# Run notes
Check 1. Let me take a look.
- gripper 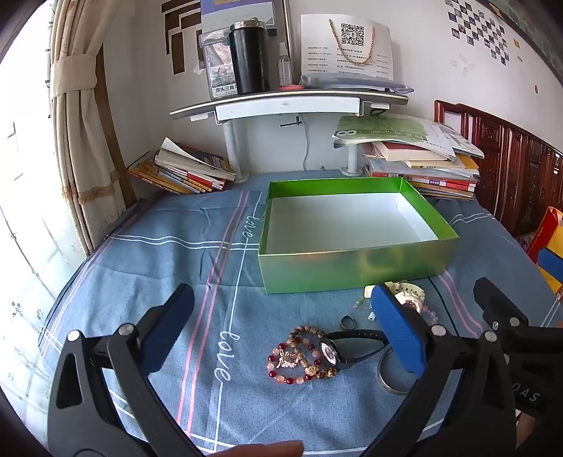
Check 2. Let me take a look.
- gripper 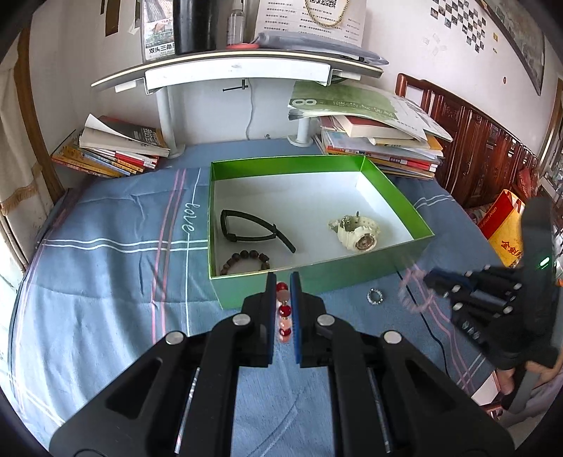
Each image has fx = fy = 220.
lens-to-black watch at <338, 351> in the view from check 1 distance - 0.18 metres.
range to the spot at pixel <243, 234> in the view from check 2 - 0.31 metres.
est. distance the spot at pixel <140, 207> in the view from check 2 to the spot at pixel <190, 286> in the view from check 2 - 0.21 metres.
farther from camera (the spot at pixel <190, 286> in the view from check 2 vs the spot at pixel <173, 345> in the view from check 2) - The spot at pixel <190, 286> in the view from check 2.
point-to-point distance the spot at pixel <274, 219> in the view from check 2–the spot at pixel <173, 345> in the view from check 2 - 0.28 metres.
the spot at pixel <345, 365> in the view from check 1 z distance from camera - 0.18 metres.
